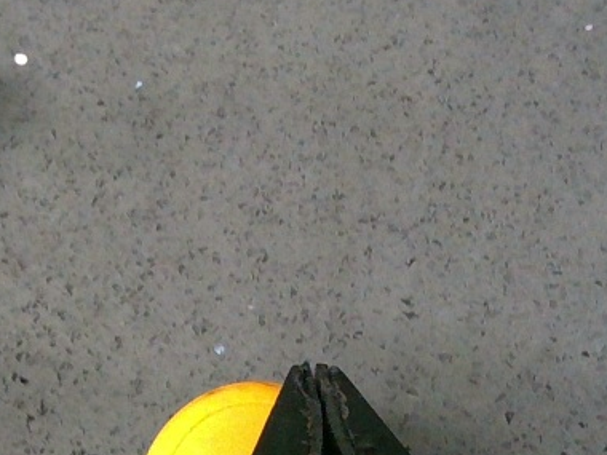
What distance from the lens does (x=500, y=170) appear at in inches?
8.74

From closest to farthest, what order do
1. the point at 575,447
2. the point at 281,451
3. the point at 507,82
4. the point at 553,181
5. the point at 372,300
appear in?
the point at 281,451 → the point at 575,447 → the point at 372,300 → the point at 553,181 → the point at 507,82

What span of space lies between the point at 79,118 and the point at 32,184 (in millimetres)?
33

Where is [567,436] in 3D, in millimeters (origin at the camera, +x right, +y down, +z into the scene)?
(70, 56, 176)

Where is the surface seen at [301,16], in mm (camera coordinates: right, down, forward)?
(-2, -87, 265)

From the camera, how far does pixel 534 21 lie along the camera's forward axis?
0.847ft

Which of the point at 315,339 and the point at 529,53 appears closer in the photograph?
the point at 315,339

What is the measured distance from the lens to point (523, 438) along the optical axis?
175 mm

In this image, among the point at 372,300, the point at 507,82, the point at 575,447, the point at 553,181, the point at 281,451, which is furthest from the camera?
the point at 507,82

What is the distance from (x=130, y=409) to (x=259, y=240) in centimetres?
6.8

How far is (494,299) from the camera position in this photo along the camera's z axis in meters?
0.197

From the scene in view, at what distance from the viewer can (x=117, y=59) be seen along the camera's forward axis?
0.847 ft

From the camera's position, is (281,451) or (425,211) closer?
(281,451)

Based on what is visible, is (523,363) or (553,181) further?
(553,181)

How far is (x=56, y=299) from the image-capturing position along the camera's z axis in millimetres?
201

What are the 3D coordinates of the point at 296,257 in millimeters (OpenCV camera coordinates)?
(-3, 10, 207)

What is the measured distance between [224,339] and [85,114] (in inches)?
4.40

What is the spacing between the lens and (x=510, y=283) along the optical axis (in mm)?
200

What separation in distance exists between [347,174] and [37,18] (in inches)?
6.35

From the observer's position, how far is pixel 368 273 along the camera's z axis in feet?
0.665

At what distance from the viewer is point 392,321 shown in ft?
0.636

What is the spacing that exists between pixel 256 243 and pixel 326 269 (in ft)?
0.082

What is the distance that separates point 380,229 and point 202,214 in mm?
60
